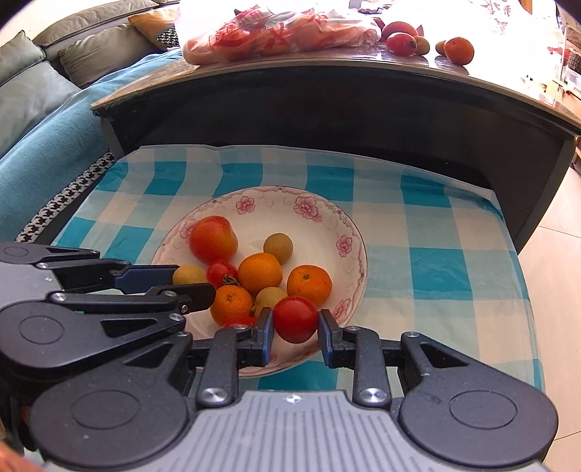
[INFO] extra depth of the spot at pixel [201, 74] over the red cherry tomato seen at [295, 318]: 3.6 in
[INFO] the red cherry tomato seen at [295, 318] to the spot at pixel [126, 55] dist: 53.5 in
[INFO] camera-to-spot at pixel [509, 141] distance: 8.1 in
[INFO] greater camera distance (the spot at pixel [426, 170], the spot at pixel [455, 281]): the spot at pixel [426, 170]
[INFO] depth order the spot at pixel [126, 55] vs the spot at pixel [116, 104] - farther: the spot at pixel [126, 55]
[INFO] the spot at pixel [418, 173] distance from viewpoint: 10.6 in
